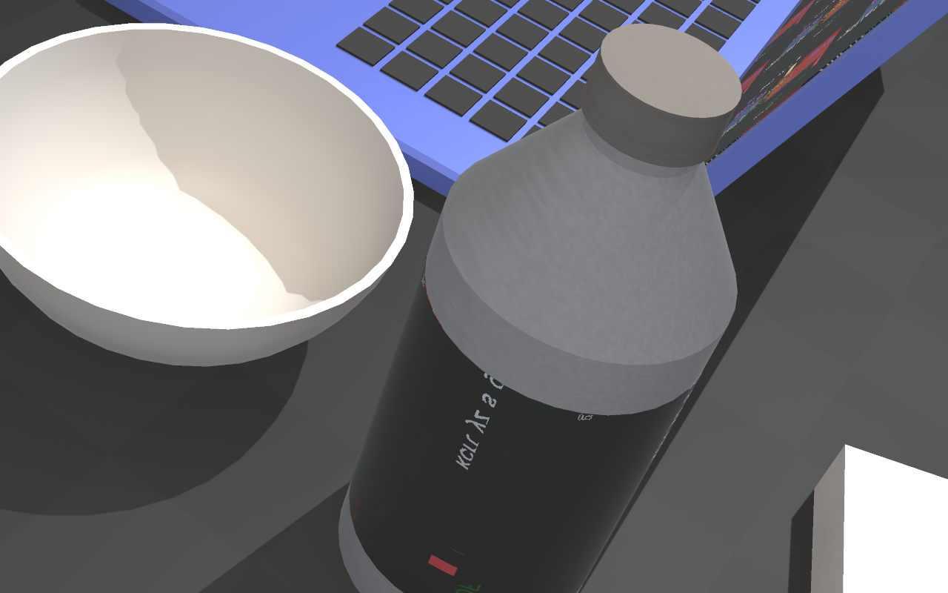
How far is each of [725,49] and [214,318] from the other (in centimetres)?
26.8

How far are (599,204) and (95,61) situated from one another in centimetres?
21.4

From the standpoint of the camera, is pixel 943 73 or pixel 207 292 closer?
pixel 207 292

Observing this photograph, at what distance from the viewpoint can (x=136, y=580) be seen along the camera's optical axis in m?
0.375

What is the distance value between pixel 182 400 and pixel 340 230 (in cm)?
7.5

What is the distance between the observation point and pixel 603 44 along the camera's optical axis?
0.970ft

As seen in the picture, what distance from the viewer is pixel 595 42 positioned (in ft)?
1.904

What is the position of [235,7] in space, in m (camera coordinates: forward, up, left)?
(0.535, 0.105, 0.087)

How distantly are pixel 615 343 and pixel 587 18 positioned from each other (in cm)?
31.1

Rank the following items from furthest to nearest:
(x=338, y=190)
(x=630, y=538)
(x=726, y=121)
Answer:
(x=338, y=190), (x=630, y=538), (x=726, y=121)

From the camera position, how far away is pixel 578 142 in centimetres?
30.4

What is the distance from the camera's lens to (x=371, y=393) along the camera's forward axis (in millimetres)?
439

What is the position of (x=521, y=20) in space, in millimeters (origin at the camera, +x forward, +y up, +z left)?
(577, 108, -18)

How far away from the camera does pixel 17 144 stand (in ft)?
1.426

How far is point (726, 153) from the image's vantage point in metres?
0.448

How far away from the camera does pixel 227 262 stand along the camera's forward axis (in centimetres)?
45.6

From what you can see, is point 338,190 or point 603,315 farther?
point 338,190
